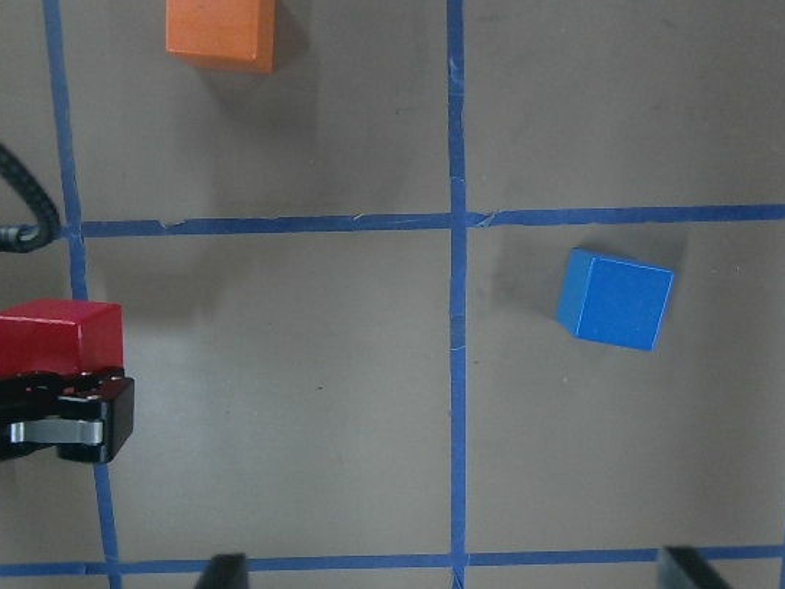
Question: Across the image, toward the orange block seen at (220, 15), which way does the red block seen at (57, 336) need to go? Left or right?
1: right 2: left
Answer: 1: right

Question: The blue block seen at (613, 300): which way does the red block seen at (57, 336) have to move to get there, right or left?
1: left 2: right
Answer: 2: right

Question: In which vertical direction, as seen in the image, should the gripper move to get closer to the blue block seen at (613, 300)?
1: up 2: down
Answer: 1: up

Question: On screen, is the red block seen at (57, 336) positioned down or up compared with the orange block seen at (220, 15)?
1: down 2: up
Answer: 1: down

